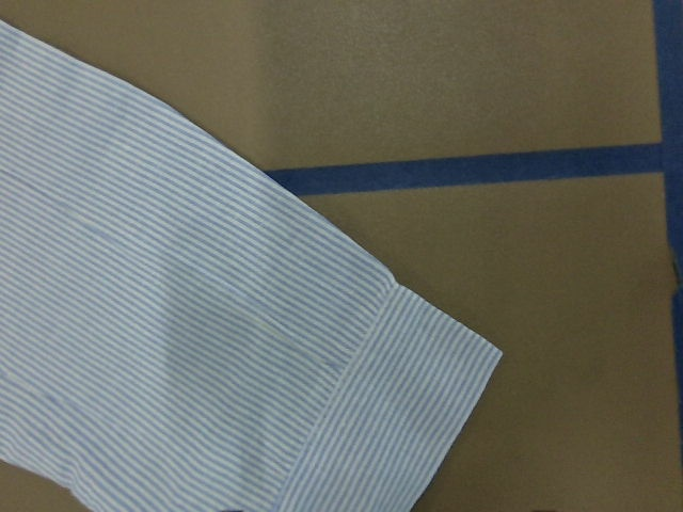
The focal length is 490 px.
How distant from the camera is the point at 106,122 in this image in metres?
0.183

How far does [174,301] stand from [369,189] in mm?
81

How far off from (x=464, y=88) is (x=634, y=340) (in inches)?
4.09

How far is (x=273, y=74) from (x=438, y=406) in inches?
5.17

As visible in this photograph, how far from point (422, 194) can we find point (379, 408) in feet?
0.248

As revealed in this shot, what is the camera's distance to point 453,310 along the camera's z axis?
0.172m

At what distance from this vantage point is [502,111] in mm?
171

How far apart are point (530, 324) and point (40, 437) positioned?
0.181m

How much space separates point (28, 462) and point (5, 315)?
5.5 centimetres

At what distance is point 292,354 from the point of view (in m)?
0.173

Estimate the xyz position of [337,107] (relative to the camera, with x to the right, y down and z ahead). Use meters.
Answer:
(-0.002, -0.053, 0.176)

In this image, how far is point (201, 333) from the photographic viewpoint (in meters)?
0.177

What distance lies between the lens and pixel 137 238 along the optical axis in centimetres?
18.0

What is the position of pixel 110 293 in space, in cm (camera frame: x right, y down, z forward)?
(-8.5, 1.5, 18.1)

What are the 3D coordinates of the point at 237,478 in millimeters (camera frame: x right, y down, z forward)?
(-37, 78, 171)

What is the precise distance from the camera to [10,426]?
0.182 meters

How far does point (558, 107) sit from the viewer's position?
17.0 cm

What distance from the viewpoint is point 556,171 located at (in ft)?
0.555
